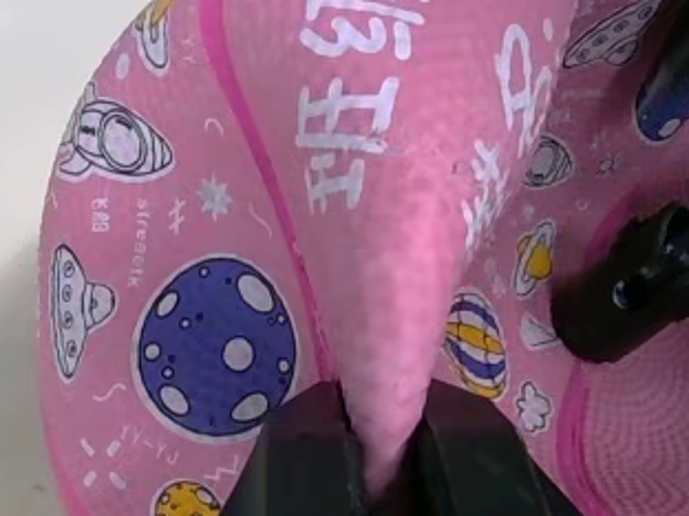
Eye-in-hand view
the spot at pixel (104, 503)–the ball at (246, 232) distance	0.047 m
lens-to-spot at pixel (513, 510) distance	0.068 m
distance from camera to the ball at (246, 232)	0.110 m
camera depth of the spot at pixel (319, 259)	0.086 m
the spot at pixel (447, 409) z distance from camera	0.081 m
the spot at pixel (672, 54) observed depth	0.155 m
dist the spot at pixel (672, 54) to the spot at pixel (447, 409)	0.101 m
